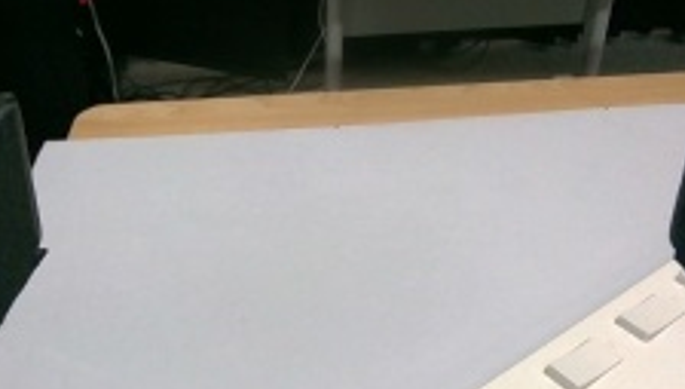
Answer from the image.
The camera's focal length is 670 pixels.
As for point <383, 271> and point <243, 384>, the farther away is point <383, 271>.
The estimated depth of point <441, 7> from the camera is 192 cm.
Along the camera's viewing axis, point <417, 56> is 232 cm out.
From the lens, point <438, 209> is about 39 cm away.
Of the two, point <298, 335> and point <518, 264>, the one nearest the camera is point <298, 335>.
